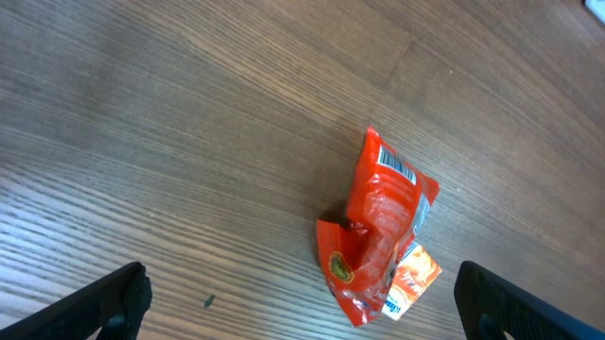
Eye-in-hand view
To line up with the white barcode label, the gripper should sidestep right.
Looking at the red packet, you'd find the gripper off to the left in this shot.
